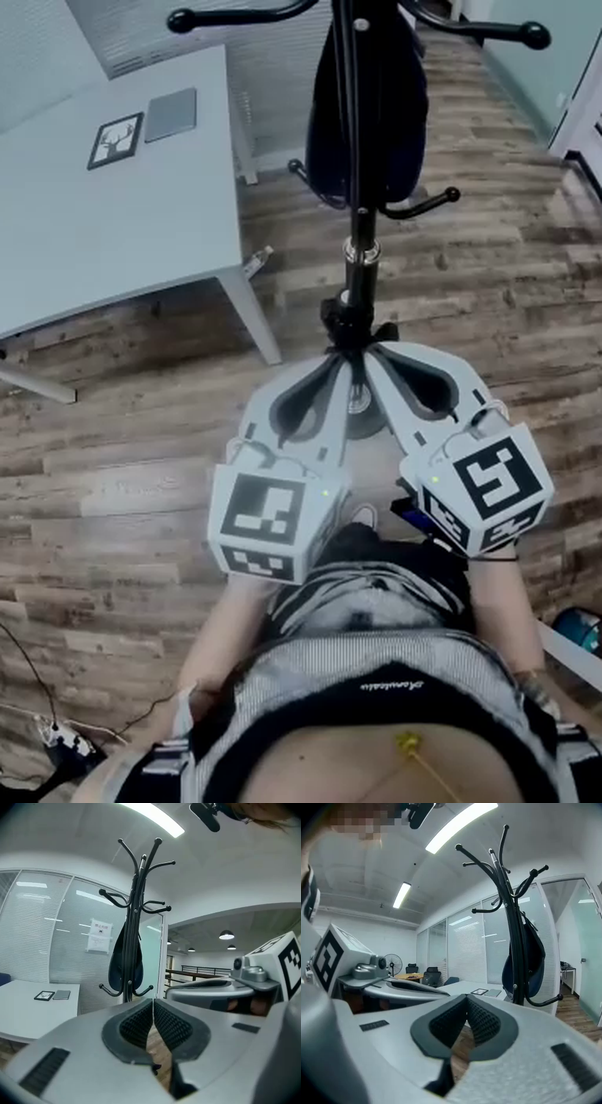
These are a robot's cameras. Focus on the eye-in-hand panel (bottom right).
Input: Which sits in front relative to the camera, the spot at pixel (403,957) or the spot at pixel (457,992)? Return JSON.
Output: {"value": "spot at pixel (457,992)"}
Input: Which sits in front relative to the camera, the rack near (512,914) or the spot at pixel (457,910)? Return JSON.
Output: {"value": "rack near (512,914)"}
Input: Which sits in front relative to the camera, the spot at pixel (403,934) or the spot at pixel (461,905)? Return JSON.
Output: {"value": "spot at pixel (461,905)"}
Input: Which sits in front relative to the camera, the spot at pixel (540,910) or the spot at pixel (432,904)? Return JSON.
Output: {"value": "spot at pixel (540,910)"}
